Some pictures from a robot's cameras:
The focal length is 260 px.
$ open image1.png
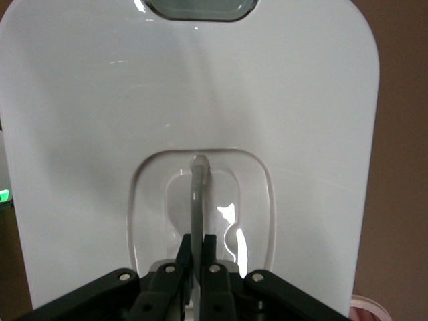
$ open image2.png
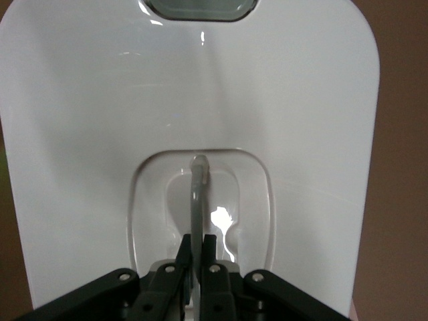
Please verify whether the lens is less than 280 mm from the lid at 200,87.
Yep
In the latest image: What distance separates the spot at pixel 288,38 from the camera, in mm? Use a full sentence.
The scene depth at the spot at pixel 288,38 is 165 mm.
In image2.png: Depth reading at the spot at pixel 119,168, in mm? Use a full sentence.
The distance from the camera to the spot at pixel 119,168 is 176 mm.
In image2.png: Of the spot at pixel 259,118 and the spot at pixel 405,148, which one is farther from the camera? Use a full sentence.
Between the spot at pixel 259,118 and the spot at pixel 405,148, the one that lies farther from the camera is the spot at pixel 405,148.
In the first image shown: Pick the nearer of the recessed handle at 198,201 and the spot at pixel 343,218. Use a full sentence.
Comparing the recessed handle at 198,201 and the spot at pixel 343,218, the smaller distance from the camera belongs to the recessed handle at 198,201.
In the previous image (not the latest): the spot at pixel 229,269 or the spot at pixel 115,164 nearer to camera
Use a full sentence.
Of the spot at pixel 115,164 and the spot at pixel 229,269, the one nearer the lens is the spot at pixel 229,269.
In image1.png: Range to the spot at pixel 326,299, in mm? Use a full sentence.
The camera sees the spot at pixel 326,299 at a depth of 213 mm.
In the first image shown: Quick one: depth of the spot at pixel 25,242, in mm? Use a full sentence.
The spot at pixel 25,242 appears at a camera distance of 175 mm.
